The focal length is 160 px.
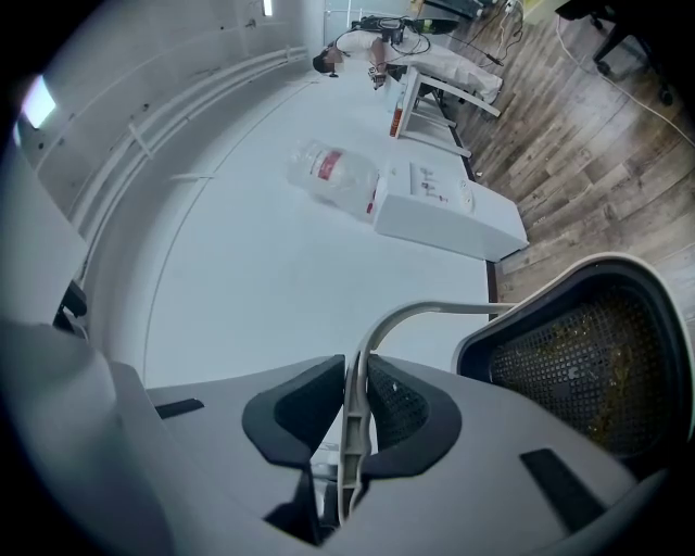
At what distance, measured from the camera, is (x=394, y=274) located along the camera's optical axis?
2.607 feet

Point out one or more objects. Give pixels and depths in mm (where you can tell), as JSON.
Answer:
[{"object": "boxy white cabinet", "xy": [445, 218], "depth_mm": 636}, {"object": "container", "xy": [586, 349]}, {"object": "curved plastic handle", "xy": [434, 306]}]

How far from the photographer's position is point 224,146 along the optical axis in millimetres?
1019

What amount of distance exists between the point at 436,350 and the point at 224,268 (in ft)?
3.72

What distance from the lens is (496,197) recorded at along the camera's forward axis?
66.1cm

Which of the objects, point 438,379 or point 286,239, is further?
point 286,239

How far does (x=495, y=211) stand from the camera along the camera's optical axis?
62.6cm

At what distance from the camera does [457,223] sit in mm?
643

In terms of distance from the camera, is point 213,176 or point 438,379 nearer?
point 438,379

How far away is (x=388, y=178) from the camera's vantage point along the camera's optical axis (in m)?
0.60

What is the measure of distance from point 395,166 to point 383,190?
0.475 ft

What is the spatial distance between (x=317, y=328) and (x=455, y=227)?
779mm

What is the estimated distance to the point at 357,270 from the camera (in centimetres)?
78.2

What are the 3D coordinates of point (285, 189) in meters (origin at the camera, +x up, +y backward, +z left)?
(0.535, -0.897, 0.407)

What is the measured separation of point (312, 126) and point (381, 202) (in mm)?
1221

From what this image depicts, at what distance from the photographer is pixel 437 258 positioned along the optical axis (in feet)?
2.76

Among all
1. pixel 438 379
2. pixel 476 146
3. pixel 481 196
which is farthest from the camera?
pixel 476 146

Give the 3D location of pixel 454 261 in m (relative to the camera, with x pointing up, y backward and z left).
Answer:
(0.088, -0.849, -0.592)
